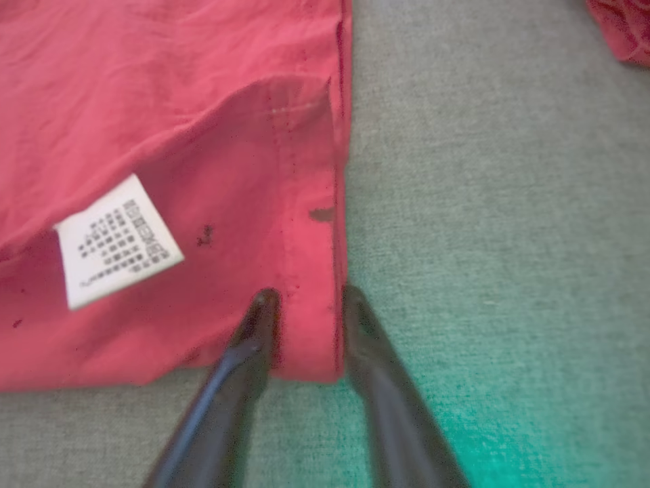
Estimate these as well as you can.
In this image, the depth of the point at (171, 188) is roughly 9 centimeters.
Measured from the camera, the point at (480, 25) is 14 centimeters away.
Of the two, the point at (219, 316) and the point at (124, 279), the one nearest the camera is the point at (124, 279).
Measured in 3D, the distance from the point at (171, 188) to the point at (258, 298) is 4 centimeters.
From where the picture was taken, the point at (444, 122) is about 12 centimeters away.
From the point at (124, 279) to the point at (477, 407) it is 9 centimeters.
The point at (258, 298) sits 9 centimeters from the camera.
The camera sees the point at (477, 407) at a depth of 9 centimeters.
